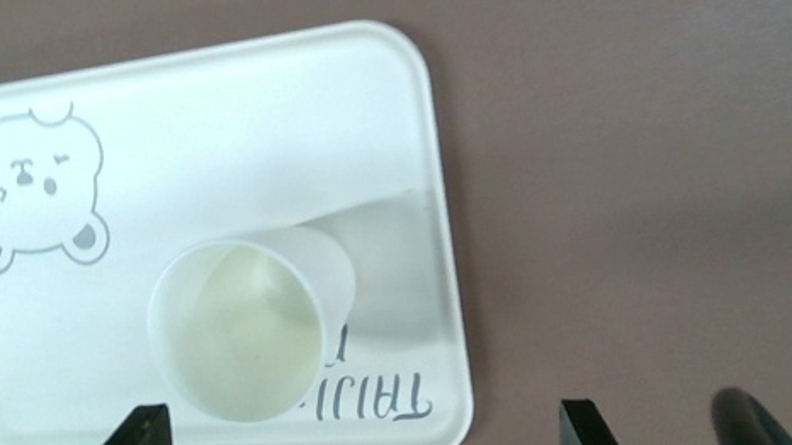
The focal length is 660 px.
If the robot shifts sideways to the camera's left, does it go toward or away from the cup at x=247, y=309?

Toward.

If the picture stays fixed, which way must the frame move to put the tray at x=157, y=157 in the centre, left or right?

Left.

Which image half, right or left, should the arm drop a lid in so it is on the other side from the part of the tray at x=157, y=157?

Right.

